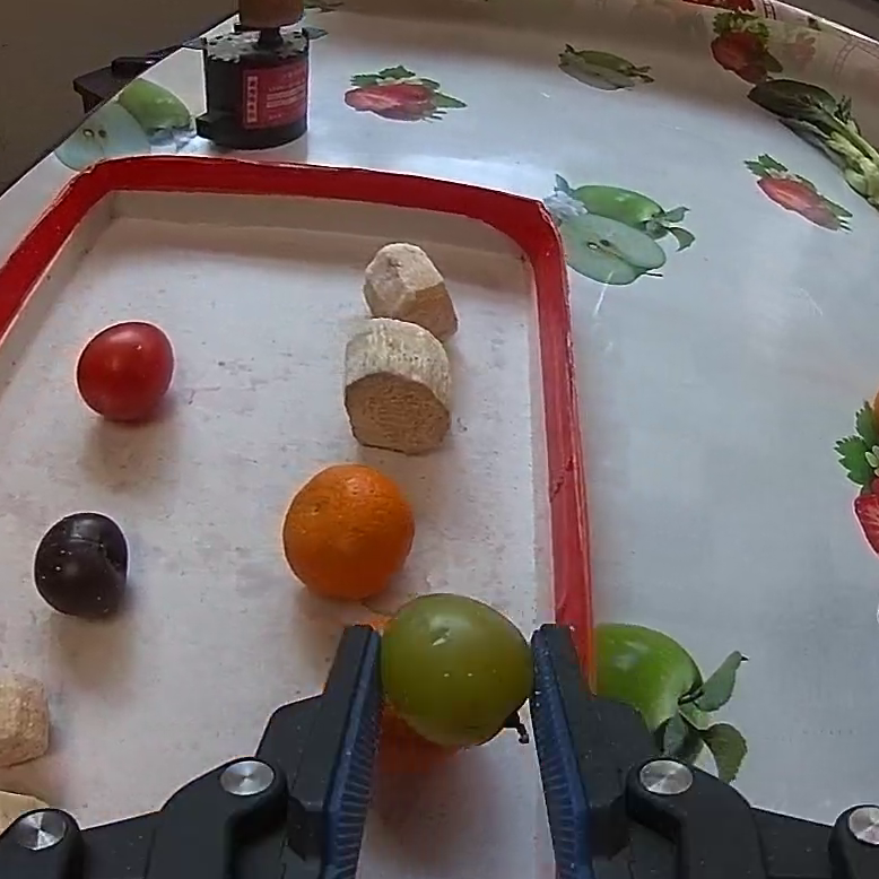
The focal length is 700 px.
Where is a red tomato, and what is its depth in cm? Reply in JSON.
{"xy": [121, 374], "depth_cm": 19.7}
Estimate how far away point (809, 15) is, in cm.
46.1
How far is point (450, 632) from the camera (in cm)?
11.3
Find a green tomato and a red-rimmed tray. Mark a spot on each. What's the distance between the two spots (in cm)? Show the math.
Green tomato: pixel (453, 660), depth ≈ 11.1 cm
Red-rimmed tray: pixel (171, 236), depth ≈ 27.5 cm
Offset in the image plane ≈ 18.0 cm
Depth offset = 27.5 - 11.1 = 16.4 cm
Total distance = √(offset in the image plane² + depth offset²) = √(18.0² + 16.4²) = 24.4 cm
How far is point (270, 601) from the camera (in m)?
0.184
